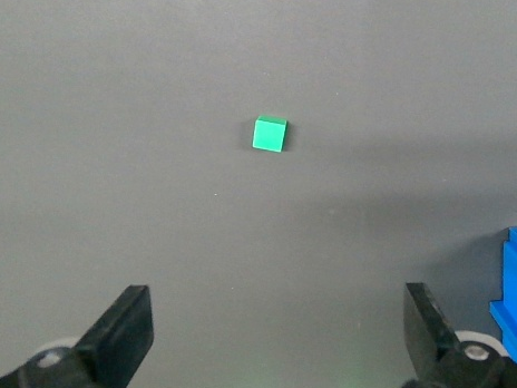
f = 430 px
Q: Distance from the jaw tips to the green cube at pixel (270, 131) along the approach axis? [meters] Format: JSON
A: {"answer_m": 0.381}
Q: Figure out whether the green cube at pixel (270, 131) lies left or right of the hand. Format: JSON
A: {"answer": "left"}
